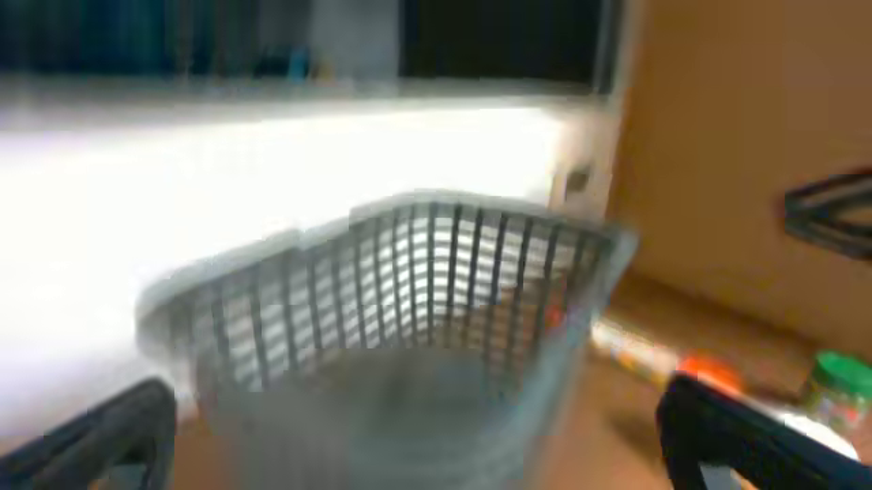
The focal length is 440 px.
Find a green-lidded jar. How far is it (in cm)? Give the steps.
Location: (833, 388)
Edge pixels: (827, 425), (852, 356)
Size in the image = √((852 - 827)² + (425 - 356)²) = 73 px
Actual size ≈ 10.5 cm
Distance from the camera = focal length × actual size / size in the image = 440 × 10.5 / 73 = 63.3 cm
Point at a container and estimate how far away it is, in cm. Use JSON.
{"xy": [408, 313], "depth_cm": 64.2}
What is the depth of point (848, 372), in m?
0.61
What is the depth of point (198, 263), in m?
0.57
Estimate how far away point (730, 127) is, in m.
0.89
